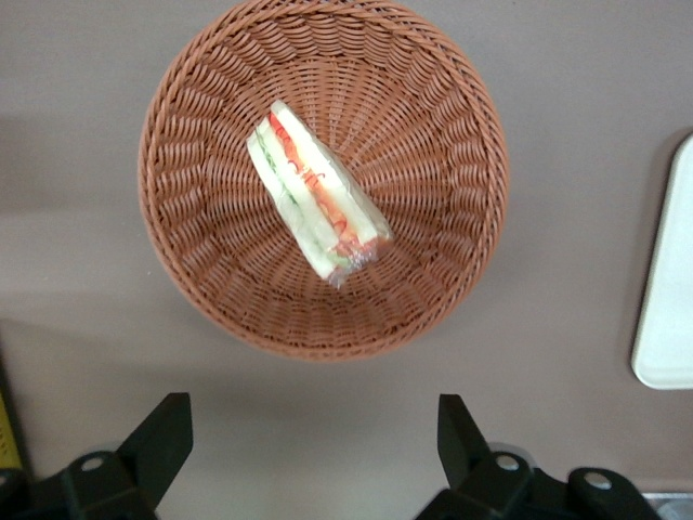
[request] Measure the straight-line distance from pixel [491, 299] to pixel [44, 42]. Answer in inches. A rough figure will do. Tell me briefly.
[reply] Between pixel [491, 299] and pixel [44, 42], the distance is 18 inches.
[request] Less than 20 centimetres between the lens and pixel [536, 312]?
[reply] nope
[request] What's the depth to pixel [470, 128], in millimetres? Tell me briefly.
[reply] The camera is separated from pixel [470, 128] by 326 millimetres.
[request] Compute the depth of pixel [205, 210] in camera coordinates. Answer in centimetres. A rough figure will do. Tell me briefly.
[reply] Pixel [205, 210] lies at roughly 38 centimetres from the camera.
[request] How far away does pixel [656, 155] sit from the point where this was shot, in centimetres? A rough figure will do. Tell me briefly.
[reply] The distance from the camera to pixel [656, 155] is 37 centimetres.
